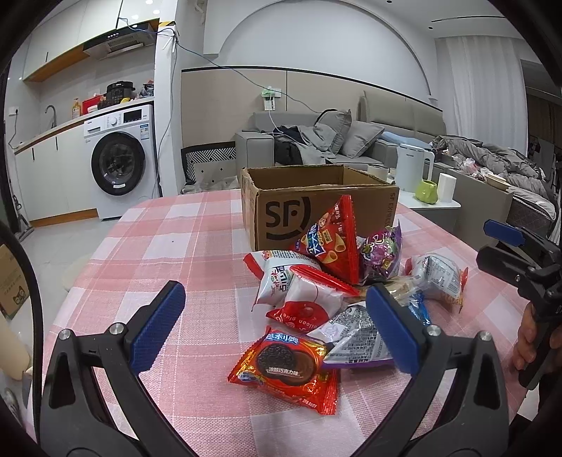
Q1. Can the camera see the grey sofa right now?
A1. Yes.

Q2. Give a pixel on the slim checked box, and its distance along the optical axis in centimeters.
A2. I can't tell, because I don't see any slim checked box.

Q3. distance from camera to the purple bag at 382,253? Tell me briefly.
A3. Looks like 19.7 centimetres.

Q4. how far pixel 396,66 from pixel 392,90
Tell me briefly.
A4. Straight line: 42.1 centimetres.

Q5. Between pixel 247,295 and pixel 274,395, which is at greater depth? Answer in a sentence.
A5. Pixel 247,295 is further.

